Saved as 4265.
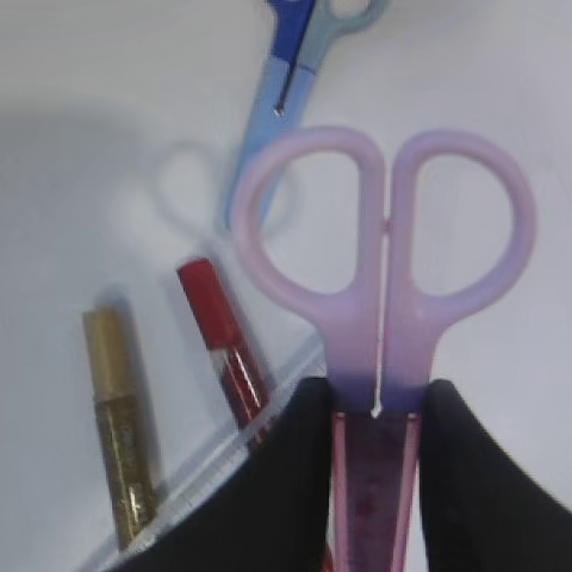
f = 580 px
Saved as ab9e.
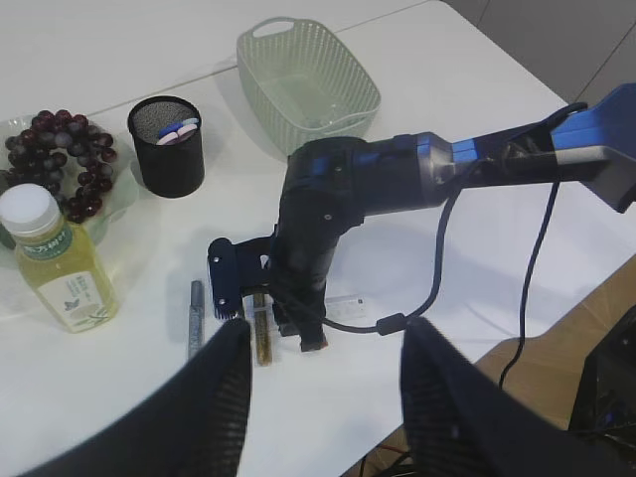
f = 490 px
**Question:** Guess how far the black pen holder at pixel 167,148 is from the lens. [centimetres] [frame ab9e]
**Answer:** I'd estimate 56.2 centimeters.

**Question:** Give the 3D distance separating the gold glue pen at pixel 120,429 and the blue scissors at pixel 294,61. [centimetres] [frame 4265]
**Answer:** Best guess: 15.3 centimeters.

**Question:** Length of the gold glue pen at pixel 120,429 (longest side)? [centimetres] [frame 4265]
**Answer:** It comes to about 8.2 centimeters.

